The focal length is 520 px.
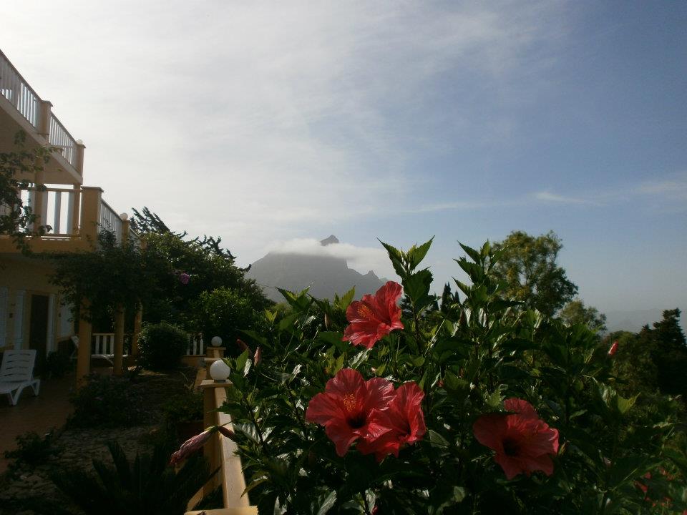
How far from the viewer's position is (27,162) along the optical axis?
11.7 m

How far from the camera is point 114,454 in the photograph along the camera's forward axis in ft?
9.35

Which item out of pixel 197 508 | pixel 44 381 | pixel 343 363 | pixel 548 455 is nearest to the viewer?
pixel 548 455

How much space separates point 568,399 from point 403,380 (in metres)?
0.36

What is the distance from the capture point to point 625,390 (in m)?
2.03

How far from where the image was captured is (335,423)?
96cm

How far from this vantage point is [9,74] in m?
9.87

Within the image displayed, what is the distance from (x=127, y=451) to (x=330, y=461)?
655 centimetres

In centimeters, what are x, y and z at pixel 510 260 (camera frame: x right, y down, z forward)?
(842, 13, 2642)

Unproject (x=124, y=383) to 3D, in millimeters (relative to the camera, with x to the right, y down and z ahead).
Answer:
(-3648, 2108, 8750)

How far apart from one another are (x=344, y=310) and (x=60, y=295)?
47.1 feet

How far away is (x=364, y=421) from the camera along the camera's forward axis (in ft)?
3.21

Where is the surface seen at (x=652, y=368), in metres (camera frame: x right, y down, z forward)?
(5.56, 2.00, 9.45)

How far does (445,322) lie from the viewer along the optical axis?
122 cm

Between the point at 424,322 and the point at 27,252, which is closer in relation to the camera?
the point at 424,322

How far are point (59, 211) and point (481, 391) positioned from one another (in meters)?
11.0

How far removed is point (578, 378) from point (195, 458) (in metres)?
2.19

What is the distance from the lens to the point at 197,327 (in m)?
13.9

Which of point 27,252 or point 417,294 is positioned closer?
point 417,294

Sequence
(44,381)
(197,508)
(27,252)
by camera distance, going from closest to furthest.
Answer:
(197,508)
(27,252)
(44,381)

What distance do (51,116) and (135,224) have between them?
17.2m

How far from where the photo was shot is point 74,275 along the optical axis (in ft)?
31.2
